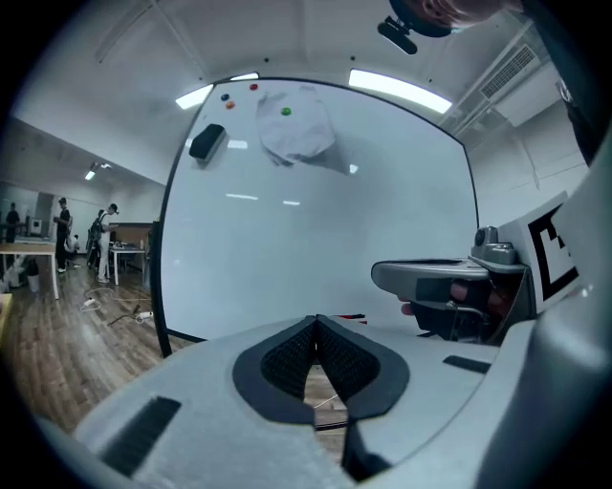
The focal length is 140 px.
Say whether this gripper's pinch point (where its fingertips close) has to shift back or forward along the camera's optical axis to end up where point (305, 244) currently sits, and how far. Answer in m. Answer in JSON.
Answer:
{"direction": "forward", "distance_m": 0.232}

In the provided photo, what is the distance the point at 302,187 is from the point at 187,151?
0.370 meters

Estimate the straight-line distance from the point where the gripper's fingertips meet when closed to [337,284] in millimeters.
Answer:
250

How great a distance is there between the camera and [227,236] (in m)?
0.321

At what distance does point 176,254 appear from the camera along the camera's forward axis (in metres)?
0.302

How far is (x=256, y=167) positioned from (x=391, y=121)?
19.93 inches

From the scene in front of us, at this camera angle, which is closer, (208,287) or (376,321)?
(208,287)

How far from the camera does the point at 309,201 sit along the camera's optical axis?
347 mm

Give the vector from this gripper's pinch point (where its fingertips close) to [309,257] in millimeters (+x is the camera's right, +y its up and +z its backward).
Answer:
(-7, 22, -232)

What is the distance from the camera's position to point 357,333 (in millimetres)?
83

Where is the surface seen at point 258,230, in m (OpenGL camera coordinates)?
(-0.119, 0.032, -0.331)

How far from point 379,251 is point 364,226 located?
7.8 cm

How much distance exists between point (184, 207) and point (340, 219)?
415 mm

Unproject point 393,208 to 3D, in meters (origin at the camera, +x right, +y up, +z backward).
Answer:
(0.241, 0.101, -0.373)

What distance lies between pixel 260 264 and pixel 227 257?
0.084m

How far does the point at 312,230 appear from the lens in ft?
1.132

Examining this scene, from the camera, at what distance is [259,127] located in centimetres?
33.4

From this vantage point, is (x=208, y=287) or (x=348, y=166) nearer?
(x=208, y=287)

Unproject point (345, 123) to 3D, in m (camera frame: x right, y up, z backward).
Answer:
(0.115, 0.378, -0.368)

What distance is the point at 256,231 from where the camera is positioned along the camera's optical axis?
1.083 feet

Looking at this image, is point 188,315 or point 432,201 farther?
point 432,201

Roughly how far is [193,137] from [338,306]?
65.1cm

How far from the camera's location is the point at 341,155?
36.2cm

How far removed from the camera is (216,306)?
31.2 centimetres

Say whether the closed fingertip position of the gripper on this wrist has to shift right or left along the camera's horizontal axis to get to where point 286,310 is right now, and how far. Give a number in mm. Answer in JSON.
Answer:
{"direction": "left", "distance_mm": 63}
